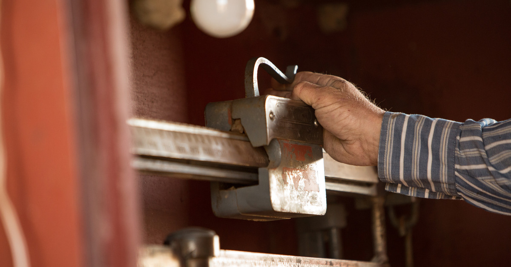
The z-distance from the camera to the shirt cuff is 94.4 cm.
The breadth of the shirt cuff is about 12.0 cm.
